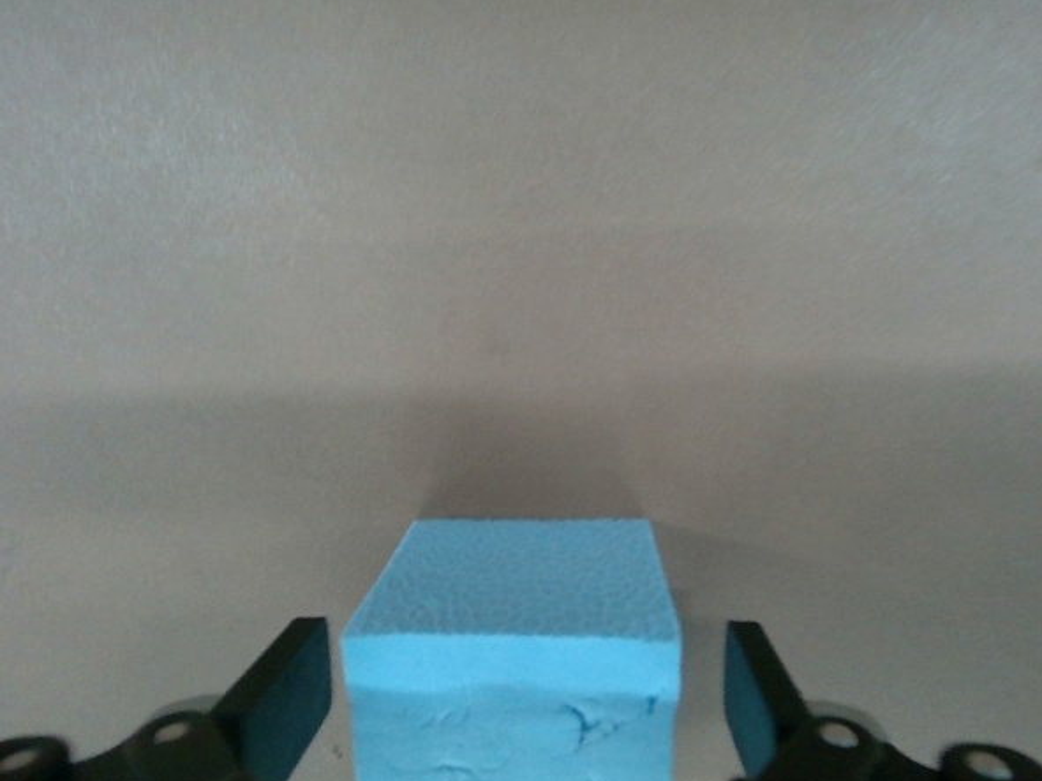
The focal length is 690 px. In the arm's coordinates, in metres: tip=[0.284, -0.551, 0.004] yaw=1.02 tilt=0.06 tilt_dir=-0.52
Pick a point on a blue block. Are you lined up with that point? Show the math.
Blue block: at (515, 646)
Where the gripper would land: (526, 660)
Offset right in the picture ≈ 0.002 m
Offset up in the picture ≈ 0.028 m
Picture right, in the arm's axes = (cos(yaw), sin(yaw)) = (cos(1.02), sin(1.02)) = (0.523, 0.852)
Picture up, in the arm's axes = (-sin(yaw), cos(yaw)) = (-0.852, 0.523)
Move = offset right × picture right + offset up × picture up = 0.002 × (0.523, 0.852) + 0.028 × (-0.852, 0.523) = (-0.023, 0.016) m
Goal = tip + move = (0.284, -0.551) + (-0.023, 0.016) = (0.261, -0.535) m
Distance to move = √((-0.023)² + 0.016²) = 0.028 m
Lined up (within 0.02 m)? 0.028 ≥ 0.02, so no
